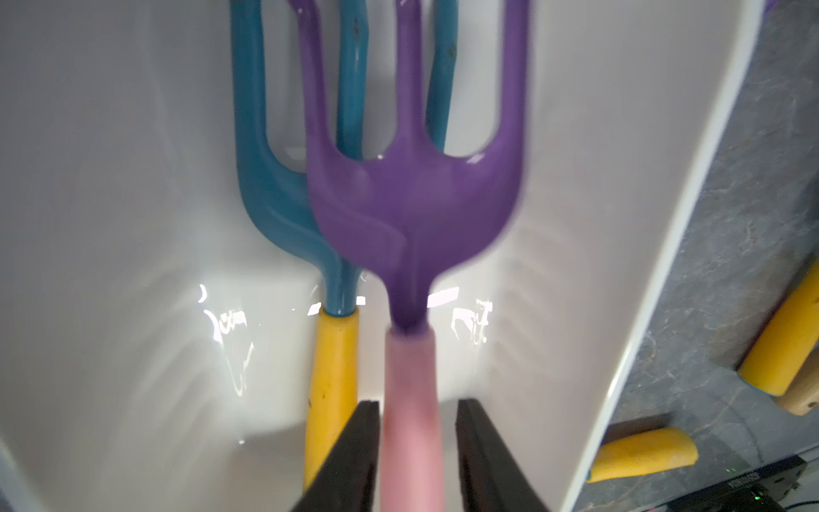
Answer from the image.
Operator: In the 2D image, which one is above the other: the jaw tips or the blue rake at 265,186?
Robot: the blue rake at 265,186
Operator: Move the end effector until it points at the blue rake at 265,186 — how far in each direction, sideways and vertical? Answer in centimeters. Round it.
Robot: 5 centimeters to the left, 6 centimeters up
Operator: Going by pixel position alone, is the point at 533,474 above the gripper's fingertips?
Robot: no
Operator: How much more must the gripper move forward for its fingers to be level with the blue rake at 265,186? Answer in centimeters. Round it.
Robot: 3 centimeters
